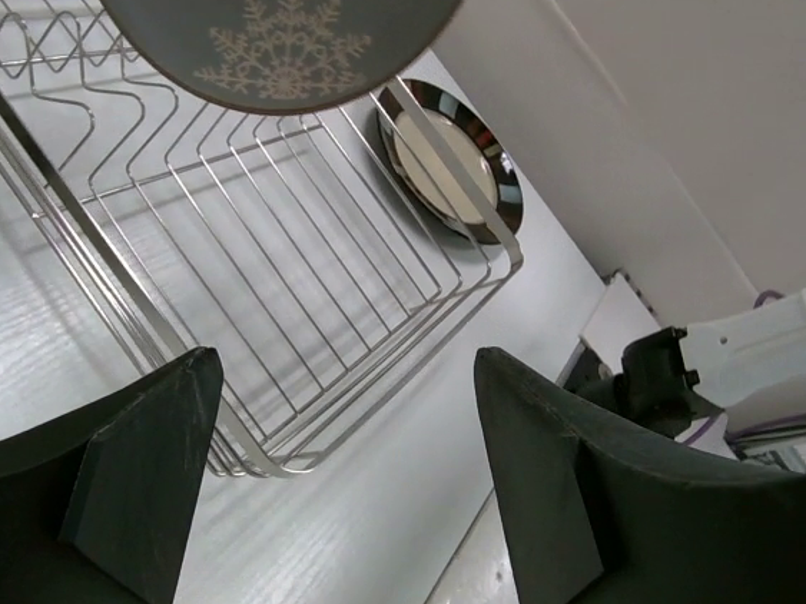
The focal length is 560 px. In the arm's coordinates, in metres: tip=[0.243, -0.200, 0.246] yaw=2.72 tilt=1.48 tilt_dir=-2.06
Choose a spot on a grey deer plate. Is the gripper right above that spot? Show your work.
Grey deer plate: pixel (266, 29)
Going straight down, the gripper lands at: (126, 513)
Error right in the image ≈ -0.022 m, ignoring height (the point only appears right of the landing spot because of the viewpoint)
Error up in the image ≈ 0.184 m
Image right, in the arm's axes = (cos(yaw), sin(yaw)) = (cos(2.72), sin(2.72)) = (-0.912, 0.409)
Image up, in the arm's axes = (-sin(yaw), cos(yaw)) = (-0.409, -0.912)
Move = error right · image right + error up · image up = -0.022 · (-0.912, 0.409) + 0.184 · (-0.409, -0.912) = (-0.055, -0.177) m
New position = tip + move = (0.243, -0.200) + (-0.055, -0.177) = (0.188, -0.377) m
Length of the move = √((-0.055)² + (-0.177)²) = 0.185 m
Lined up (within 0.02 m)? 0.185 ≥ 0.02, so no
